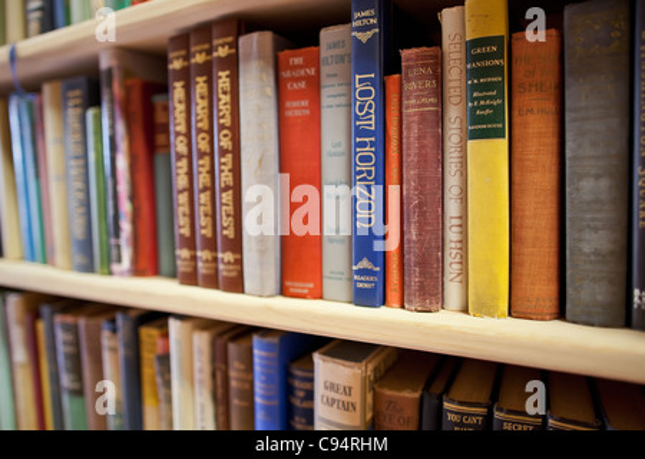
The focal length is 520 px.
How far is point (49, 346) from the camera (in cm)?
58.7
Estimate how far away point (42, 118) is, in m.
0.562
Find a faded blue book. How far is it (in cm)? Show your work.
Position in the image: (79, 168)
Edges: (76, 78), (80, 271)
Span in the image = sqrt((80 - 76)^2 + (271 - 78)^2) = 193 px
Actual span ≈ 20.0 cm
Distance = focal length * actual span / span in the image = 520 * 20.0 / 193 = 53.9 cm
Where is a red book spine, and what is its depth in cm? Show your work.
Position in the image: (227, 154)
Edges: (224, 22), (232, 291)
Span in the image = sqrt((232 - 224)^2 + (291 - 22)^2) = 269 px
Actual span ≈ 23.1 cm
Distance = focal length * actual span / span in the image = 520 * 23.1 / 269 = 44.7 cm
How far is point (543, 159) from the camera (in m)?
0.360
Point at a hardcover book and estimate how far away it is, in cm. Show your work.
Position in the image: (455, 161)
Edges: (455, 6), (457, 310)
Span in the image = sqrt((457 - 455)^2 + (310 - 6)^2) = 304 px
Actual span ≈ 22.4 cm
Distance = focal length * actual span / span in the image = 520 * 22.4 / 304 = 38.3 cm
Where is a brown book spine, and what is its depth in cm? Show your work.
Position in the image: (536, 177)
Edges: (533, 317), (548, 30)
Span in the image = sqrt((548 - 533)^2 + (317 - 30)^2) = 287 px
Actual span ≈ 20.2 cm
Distance = focal length * actual span / span in the image = 520 * 20.2 / 287 = 36.6 cm
